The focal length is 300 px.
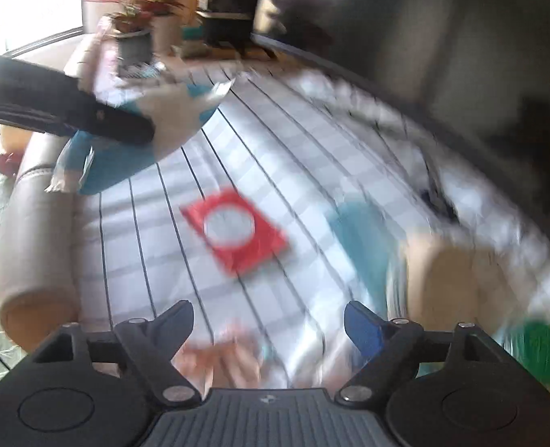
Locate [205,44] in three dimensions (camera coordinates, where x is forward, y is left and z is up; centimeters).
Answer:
(67.6, 18.0, 47.2)

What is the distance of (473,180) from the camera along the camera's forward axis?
32.6cm

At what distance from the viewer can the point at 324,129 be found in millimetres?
357

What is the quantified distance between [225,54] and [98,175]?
0.650 m

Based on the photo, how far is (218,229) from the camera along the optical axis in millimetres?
296

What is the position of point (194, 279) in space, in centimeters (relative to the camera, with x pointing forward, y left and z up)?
(25.9, 7.2, -5.0)

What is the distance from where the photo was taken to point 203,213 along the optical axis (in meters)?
0.308

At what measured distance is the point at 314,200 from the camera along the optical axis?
0.934ft

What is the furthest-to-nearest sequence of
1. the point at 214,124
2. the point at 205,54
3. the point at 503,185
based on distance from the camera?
the point at 205,54, the point at 214,124, the point at 503,185

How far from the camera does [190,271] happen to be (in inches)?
10.45

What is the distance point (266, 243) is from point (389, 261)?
0.113m

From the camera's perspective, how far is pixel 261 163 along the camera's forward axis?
333mm

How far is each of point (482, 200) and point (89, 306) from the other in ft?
1.450

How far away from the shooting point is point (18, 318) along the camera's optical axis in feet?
0.504

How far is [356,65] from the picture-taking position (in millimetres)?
371

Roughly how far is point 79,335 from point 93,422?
3.8 cm

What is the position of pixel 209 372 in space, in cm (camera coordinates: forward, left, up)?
(19.5, 4.7, -10.7)

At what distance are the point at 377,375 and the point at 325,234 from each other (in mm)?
202

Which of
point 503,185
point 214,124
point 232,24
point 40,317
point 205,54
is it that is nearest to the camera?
point 40,317

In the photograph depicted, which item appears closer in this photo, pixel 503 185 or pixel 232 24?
pixel 503 185

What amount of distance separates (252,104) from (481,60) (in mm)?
309

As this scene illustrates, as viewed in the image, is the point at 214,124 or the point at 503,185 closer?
the point at 503,185

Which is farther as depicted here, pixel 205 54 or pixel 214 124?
pixel 205 54
